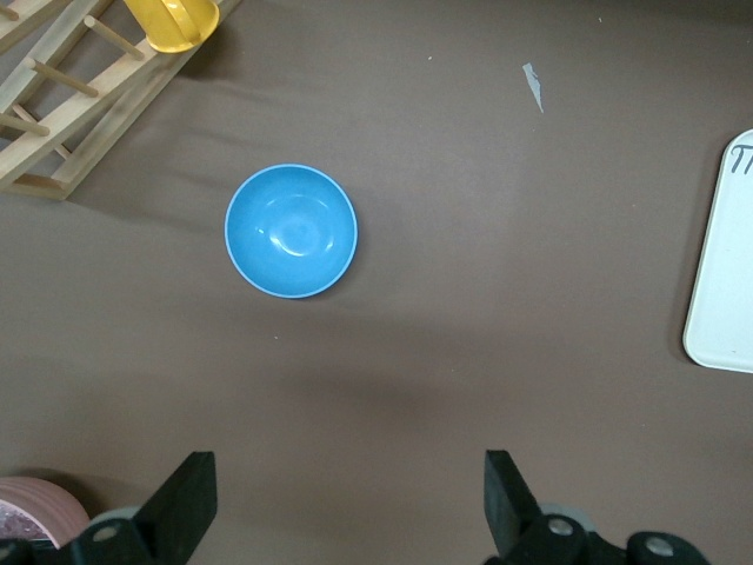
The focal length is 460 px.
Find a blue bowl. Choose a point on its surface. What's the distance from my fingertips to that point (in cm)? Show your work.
Where the fingertips would meet: at (351, 460), depth ≈ 16.4 cm
Blue bowl: at (291, 228), depth ≈ 50.2 cm
Ahead = object depth - fingertip depth = 50.2 - 16.4 = 33.8 cm
Right of the fingertips ≈ -8.8 cm
Down from the fingertips ≈ -12.7 cm
Distance = sqrt(ahead^2 + right^2 + down^2) = sqrt(33.8^2 + (-8.8)^2 + (-12.7)^2) = 37.2 cm
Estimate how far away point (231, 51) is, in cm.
49.5
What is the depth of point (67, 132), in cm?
43.9
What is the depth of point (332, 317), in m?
0.52
